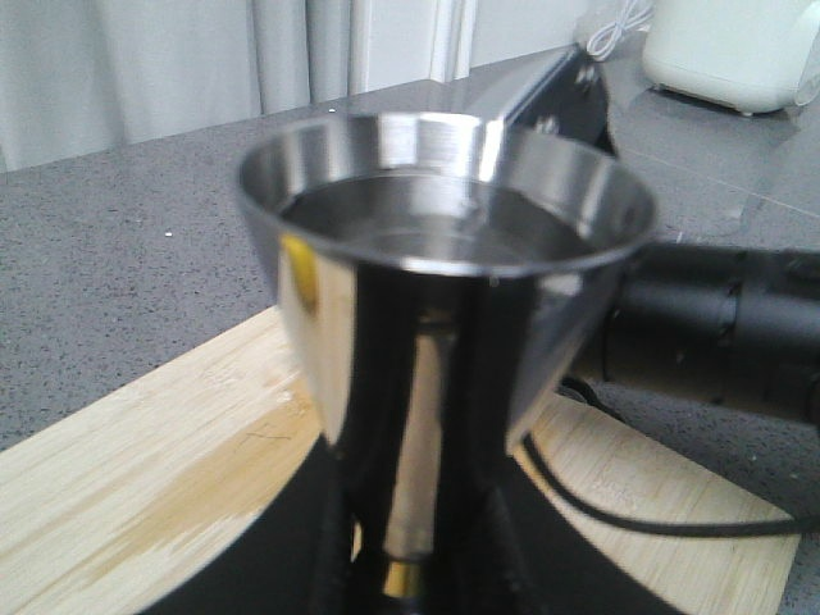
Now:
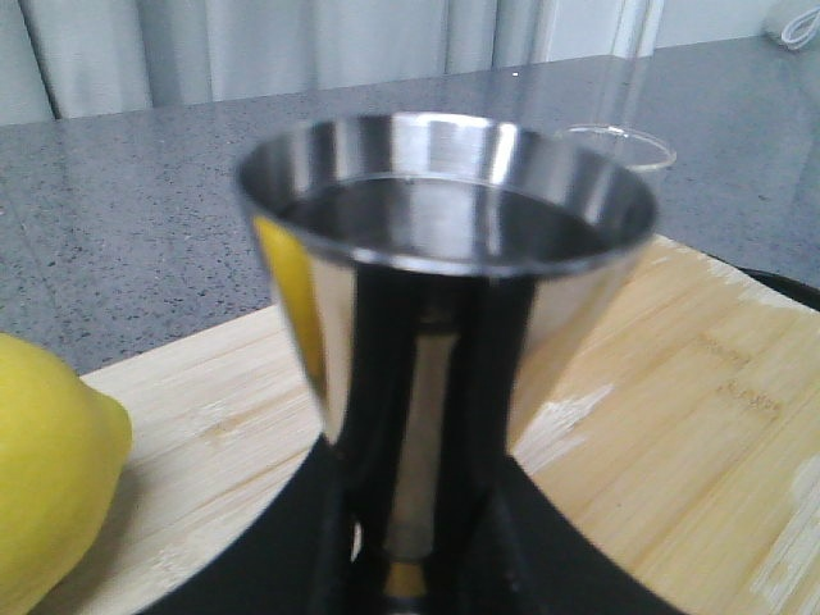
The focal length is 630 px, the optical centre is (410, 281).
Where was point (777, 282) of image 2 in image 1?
hidden
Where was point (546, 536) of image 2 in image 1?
on the gripper
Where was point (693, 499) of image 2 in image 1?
hidden
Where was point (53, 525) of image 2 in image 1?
out of view
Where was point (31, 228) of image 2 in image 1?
out of view
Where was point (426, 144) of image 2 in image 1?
moved
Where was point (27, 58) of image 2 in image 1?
out of view
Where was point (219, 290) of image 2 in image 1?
out of view
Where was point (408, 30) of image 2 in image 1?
[214, 77]
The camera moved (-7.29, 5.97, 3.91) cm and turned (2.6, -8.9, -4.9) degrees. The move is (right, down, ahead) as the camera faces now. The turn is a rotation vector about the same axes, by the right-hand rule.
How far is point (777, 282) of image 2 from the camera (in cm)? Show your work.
Same point in image 1: hidden, so can't triangulate
Estimated depth ≈ 31.7 cm
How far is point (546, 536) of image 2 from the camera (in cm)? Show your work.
Same point in image 1: it moves with the camera, so can't triangulate
Estimated depth ≈ 7.4 cm
